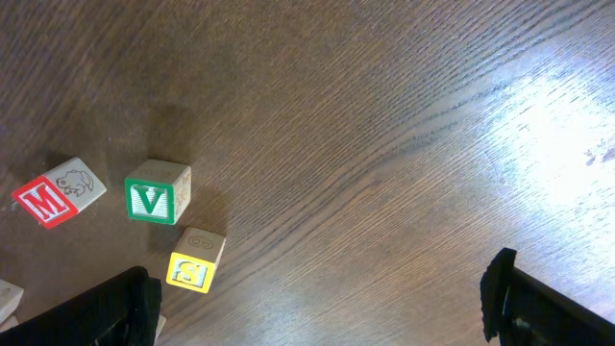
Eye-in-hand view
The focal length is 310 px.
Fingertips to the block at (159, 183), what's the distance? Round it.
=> 13 cm
